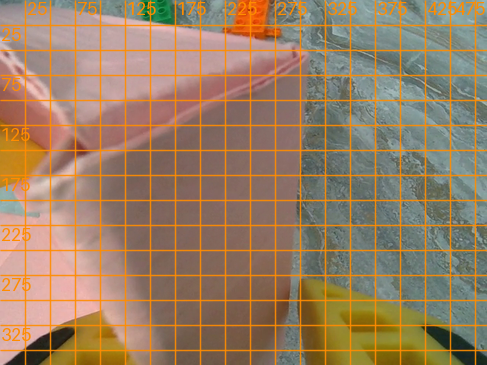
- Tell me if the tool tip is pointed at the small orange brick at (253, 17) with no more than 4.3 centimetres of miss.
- No.
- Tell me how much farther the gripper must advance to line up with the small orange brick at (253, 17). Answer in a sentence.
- The small orange brick at (253, 17) is 26.5 centimetres ahead.
